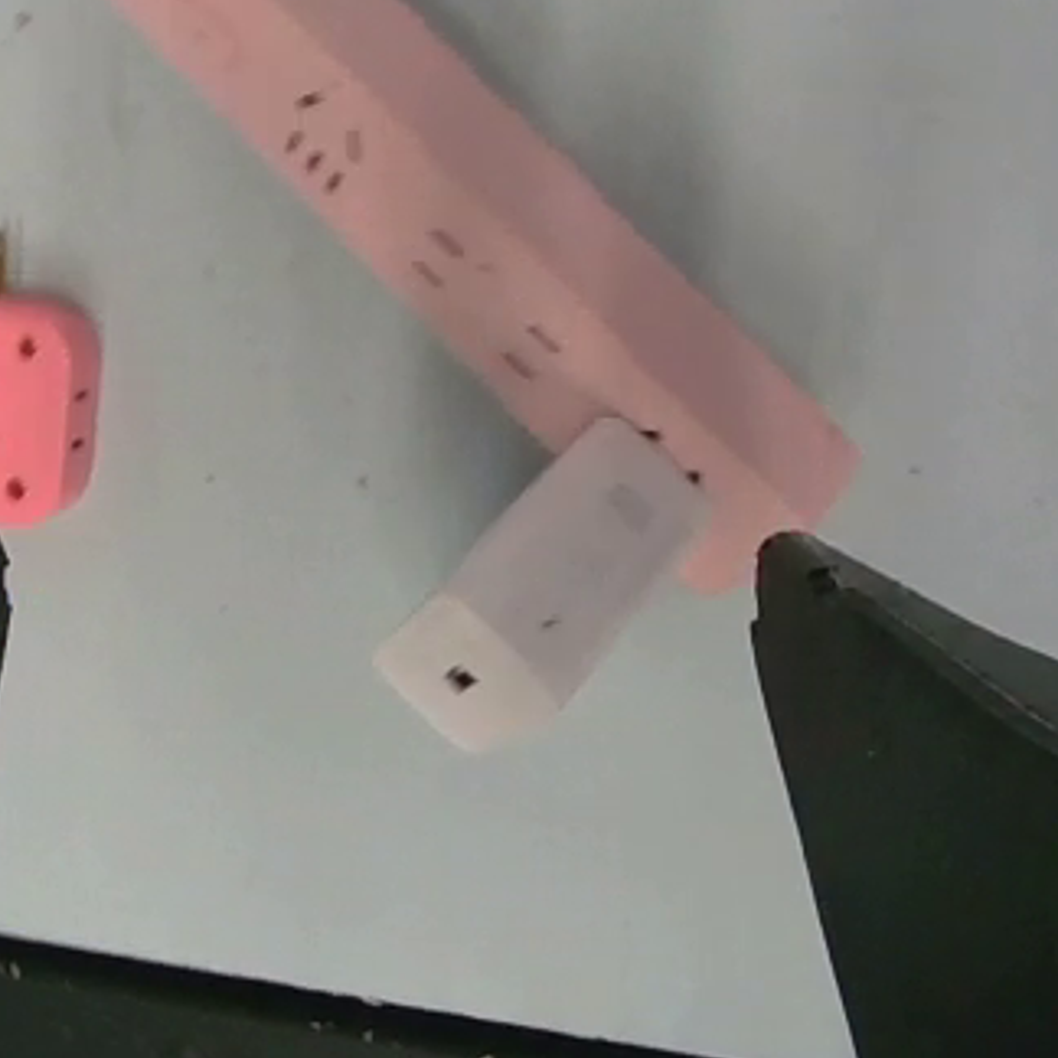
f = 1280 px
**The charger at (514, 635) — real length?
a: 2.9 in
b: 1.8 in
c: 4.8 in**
a

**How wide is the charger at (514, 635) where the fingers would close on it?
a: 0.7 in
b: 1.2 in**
b

